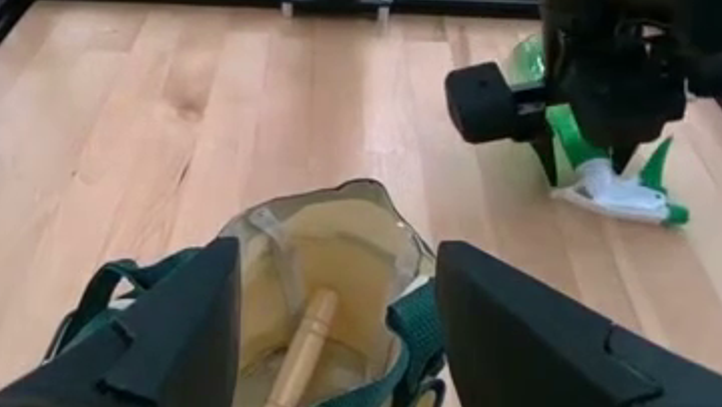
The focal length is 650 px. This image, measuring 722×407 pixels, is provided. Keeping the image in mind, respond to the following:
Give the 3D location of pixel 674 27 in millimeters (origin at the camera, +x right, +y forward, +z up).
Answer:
(165, 358, 94)

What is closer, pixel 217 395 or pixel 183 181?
pixel 217 395

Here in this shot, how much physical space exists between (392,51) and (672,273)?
330 millimetres

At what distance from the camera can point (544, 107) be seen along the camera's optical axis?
1.565ft

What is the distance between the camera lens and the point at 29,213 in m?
0.457

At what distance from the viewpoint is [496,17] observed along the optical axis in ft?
2.397

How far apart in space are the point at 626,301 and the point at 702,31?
0.605 ft

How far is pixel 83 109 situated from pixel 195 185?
0.148 metres

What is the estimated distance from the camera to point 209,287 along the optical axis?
8.5 centimetres

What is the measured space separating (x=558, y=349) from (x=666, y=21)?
1.127 ft

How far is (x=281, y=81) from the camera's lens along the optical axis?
23.91 inches

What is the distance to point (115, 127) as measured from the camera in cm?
53.7

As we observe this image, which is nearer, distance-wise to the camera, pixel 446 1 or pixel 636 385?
pixel 636 385

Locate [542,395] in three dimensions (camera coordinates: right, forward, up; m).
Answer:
(0.020, 0.076, -0.021)

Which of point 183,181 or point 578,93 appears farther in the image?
point 183,181

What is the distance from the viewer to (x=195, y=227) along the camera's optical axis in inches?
18.25

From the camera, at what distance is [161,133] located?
0.535 metres

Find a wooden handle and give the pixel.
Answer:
[299,353]
